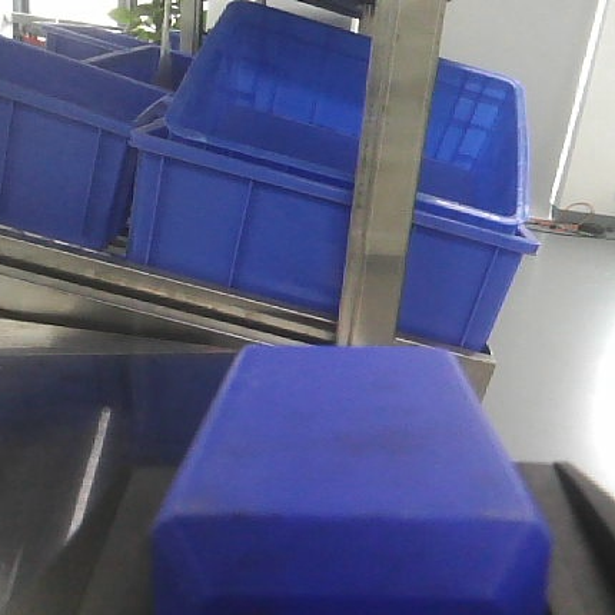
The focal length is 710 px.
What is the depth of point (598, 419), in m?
2.311
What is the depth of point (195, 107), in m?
0.875
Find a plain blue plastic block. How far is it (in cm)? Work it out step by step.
Location: (351, 537)
Opposite edges: (159, 517), (541, 517)
Size in pixels = 541 − 159 = 382 px
True size ≈ 3.8 cm
Depth = focal length × true size ÷ size in pixels = 710 × 3.8 ÷ 382 = 7.1 cm
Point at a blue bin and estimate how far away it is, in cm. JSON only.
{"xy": [7, 132], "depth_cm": 83.2}
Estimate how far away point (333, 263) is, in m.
0.831
